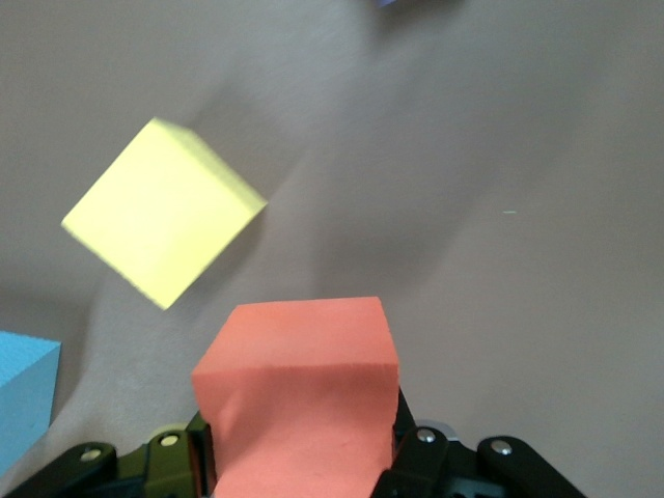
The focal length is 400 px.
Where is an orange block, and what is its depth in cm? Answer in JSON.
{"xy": [296, 379], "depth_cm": 11.4}
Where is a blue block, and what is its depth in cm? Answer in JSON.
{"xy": [28, 358], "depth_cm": 22.7}
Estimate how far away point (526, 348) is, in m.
0.27
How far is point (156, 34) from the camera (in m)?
0.22
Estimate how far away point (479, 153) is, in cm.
24.5
